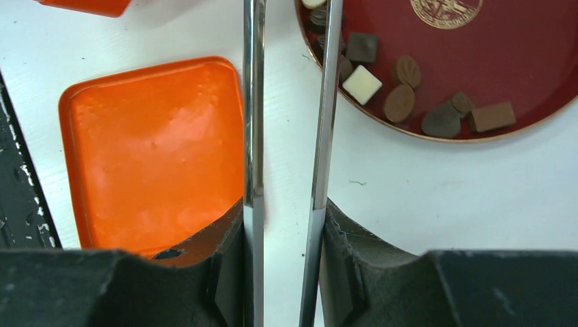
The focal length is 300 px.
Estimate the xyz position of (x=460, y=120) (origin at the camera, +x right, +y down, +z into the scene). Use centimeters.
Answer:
(15.8, -4.0, 26.7)

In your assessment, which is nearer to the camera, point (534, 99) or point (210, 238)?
point (210, 238)

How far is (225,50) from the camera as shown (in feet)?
0.989

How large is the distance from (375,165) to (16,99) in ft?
1.252

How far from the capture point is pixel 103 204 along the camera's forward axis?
30.1 cm

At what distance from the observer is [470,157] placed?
0.286 meters

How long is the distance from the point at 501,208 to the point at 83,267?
1.119ft

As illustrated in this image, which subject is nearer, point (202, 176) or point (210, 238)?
point (210, 238)

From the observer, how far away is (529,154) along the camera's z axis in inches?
11.16

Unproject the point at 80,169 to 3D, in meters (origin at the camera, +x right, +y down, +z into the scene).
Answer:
(-0.215, 0.006, 0.303)

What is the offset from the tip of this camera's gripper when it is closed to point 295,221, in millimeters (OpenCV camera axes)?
(9, 39, 142)

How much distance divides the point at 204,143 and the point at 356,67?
16.7cm

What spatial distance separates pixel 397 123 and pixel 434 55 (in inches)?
3.18

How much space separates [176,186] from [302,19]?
20.5cm

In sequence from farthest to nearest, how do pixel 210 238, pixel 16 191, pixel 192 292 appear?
pixel 16 191 → pixel 210 238 → pixel 192 292

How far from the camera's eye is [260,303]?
11.0cm

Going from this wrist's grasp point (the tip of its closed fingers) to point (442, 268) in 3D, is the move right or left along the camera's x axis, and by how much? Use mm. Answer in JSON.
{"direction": "right", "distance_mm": 19}

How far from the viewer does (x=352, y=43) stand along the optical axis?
275 millimetres

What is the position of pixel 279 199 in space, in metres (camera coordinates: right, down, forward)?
(-0.008, 0.035, 0.293)

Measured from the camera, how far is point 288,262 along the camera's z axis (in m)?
0.291

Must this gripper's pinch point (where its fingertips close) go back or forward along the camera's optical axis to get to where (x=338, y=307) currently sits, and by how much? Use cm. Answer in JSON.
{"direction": "back", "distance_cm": 7.0}

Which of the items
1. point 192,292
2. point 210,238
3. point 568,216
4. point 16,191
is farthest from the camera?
point 16,191

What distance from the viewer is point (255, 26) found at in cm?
9.0

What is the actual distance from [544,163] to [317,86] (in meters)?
0.232

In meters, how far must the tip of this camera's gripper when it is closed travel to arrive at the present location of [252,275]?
0.051

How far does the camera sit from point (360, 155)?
0.955 feet

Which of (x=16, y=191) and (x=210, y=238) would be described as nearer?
(x=210, y=238)
